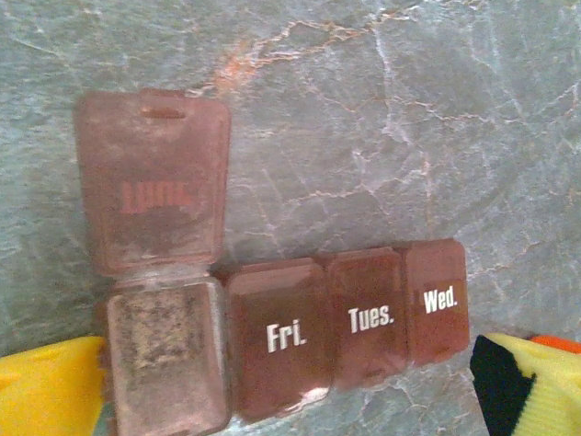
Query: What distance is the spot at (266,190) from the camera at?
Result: 117 mm
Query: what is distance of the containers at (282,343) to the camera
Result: 95 mm
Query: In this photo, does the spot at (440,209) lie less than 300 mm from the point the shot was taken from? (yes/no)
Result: Yes
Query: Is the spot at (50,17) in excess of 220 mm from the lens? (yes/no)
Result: No
